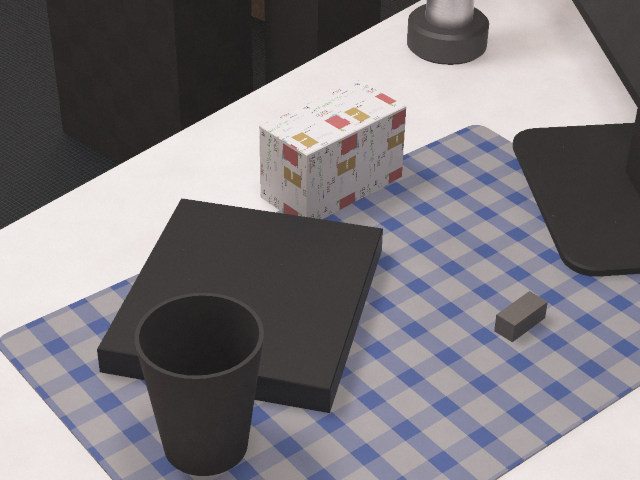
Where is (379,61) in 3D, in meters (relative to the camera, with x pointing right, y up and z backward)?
(0.063, 0.190, -1.334)

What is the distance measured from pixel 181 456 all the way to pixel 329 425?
0.114 meters

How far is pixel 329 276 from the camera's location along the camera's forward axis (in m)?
1.001

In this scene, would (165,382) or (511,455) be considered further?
(511,455)

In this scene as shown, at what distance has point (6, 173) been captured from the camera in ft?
8.373

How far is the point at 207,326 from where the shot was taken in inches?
34.25

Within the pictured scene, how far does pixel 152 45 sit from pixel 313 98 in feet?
3.638

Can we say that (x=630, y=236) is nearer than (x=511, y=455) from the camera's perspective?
No

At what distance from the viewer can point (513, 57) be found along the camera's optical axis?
134.5 centimetres

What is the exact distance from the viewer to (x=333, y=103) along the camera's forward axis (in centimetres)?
111.2

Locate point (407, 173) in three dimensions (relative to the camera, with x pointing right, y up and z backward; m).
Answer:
(0.081, 0.062, -1.163)

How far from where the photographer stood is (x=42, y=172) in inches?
100.65

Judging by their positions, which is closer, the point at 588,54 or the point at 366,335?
the point at 366,335

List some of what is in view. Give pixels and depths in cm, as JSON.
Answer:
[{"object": "block", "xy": [520, 316], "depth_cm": 97.8}, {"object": "box", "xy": [332, 151], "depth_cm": 106.8}]

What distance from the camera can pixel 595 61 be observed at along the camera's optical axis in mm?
1341

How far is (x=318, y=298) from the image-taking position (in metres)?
0.980

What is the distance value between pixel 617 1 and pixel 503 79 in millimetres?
209

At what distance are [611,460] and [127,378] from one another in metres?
0.358
